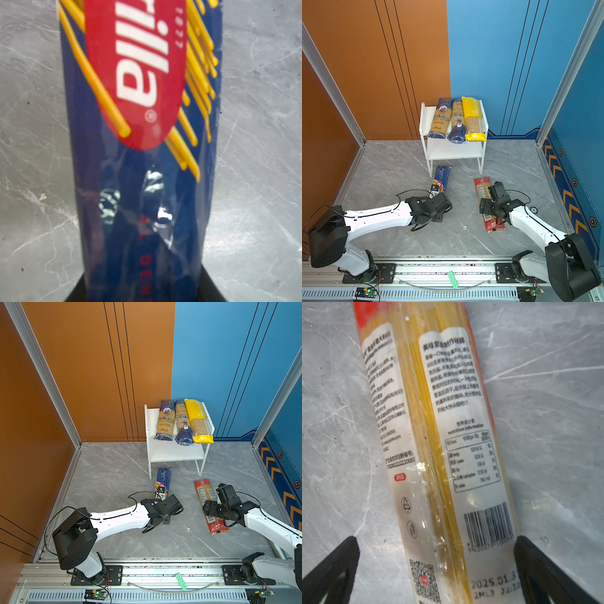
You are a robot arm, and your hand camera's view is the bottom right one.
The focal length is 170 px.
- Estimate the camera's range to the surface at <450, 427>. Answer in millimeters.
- 101 millimeters
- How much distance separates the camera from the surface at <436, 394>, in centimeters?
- 10.2 centimeters
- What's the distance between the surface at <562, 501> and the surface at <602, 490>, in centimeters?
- 2.6 centimeters
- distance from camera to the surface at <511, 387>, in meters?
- 0.128 meters
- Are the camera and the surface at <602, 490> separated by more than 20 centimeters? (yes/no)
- no
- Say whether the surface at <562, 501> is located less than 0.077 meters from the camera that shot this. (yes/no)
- no
